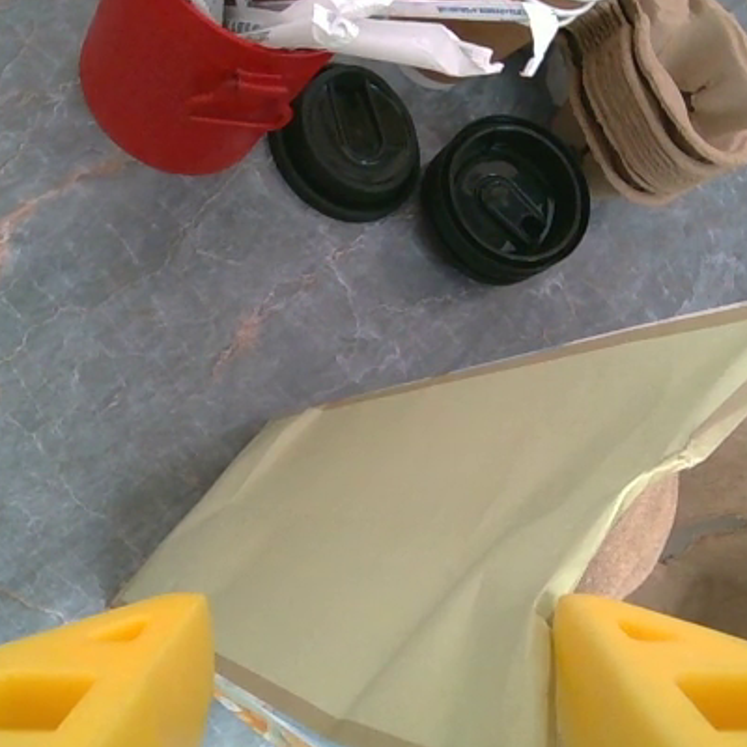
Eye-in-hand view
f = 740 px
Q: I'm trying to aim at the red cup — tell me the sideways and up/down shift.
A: left: 3 inches; up: 2 inches
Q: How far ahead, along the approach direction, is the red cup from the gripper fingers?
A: 9 inches
